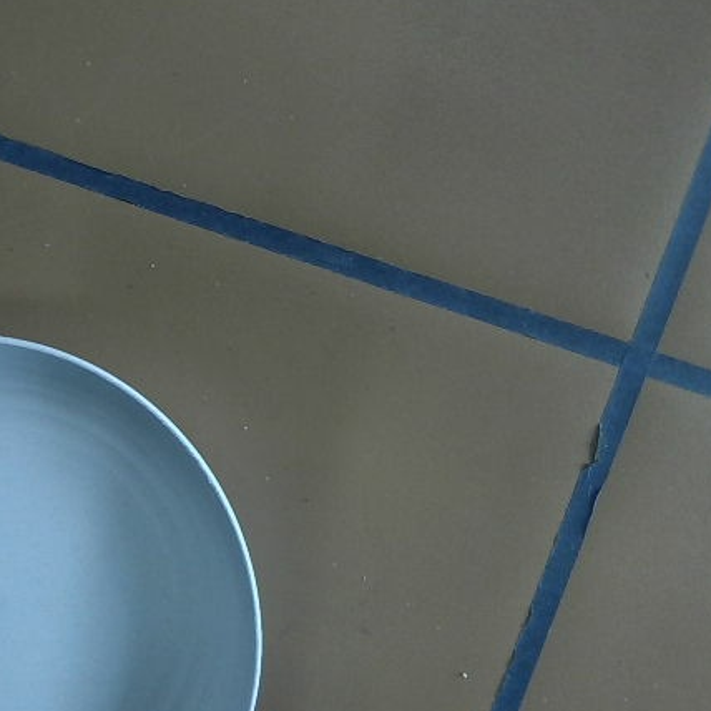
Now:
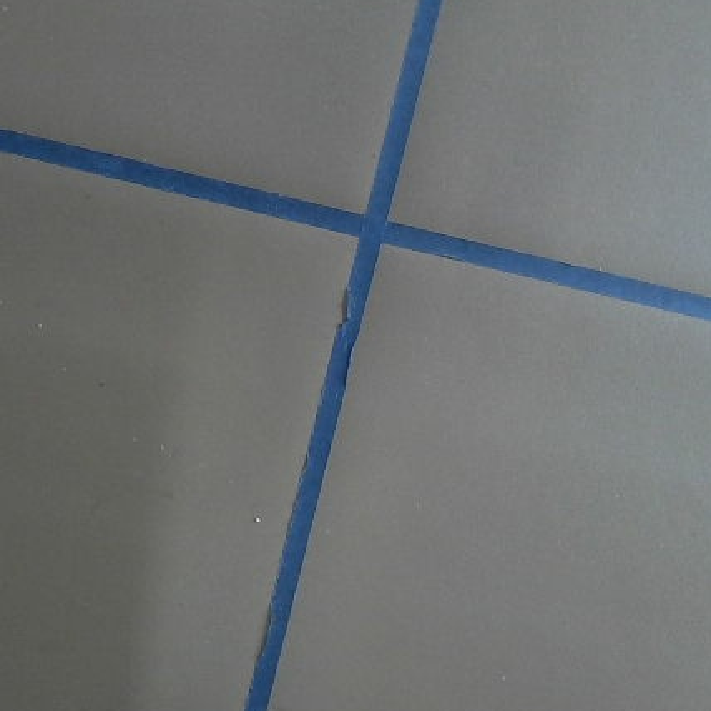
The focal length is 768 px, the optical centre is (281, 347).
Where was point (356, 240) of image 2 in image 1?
[616, 370]
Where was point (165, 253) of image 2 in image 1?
[391, 363]
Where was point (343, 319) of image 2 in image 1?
[590, 460]
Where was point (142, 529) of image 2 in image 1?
[331, 666]
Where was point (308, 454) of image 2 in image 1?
[531, 608]
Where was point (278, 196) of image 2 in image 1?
[528, 312]
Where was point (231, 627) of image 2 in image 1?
out of view
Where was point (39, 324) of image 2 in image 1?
[244, 427]
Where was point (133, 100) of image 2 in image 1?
[375, 191]
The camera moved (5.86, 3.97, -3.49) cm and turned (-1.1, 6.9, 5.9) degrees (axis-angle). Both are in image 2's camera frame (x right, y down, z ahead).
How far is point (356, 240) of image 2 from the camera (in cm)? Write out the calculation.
Same point in image 1: (616, 370)
Lens distortion: small
With the camera's turn undone = (616, 370) rotated by (1.1, -6.9, -5.9) degrees = (511, 326)
Parallax in x = 511 - 356 = 155 px
Pixels from centre = 511 - 281 = 230 px
Depth = (focal length * move right - pixels from centre * move ahead) / parallax = (768 * 5.86 - 230 * (-3.49)) / 155 = (4500.48 - (-802.7)) / 155 = 5303.18 / 155 = 34.2 cm
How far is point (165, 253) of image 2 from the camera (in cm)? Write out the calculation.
Same point in image 1: (391, 363)
Lens distortion: small
With the camera's turn undone = (391, 363) rotated by (1.1, -6.9, -5.9) degrees = (298, 342)
Parallax in x = 298 - 165 = 133 px
Pixels from centre = 298 - 281 = 17 px
Depth = (focal length * move right - pixels from centre * move ahead) / parallax = (768 * 5.86 - 17 * (-3.49)) / 133 = (4500.48 - (-59.33)) / 133 = 4559.81 / 133 = 34.3 cm
